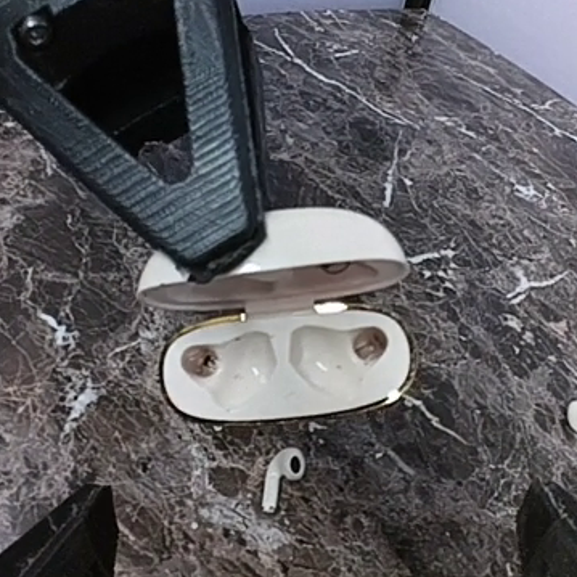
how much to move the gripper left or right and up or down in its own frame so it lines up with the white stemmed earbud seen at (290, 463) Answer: left 1.2 cm and down 10.0 cm
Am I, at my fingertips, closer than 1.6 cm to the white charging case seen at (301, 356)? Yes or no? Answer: no
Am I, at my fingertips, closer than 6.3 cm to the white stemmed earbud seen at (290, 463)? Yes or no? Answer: no
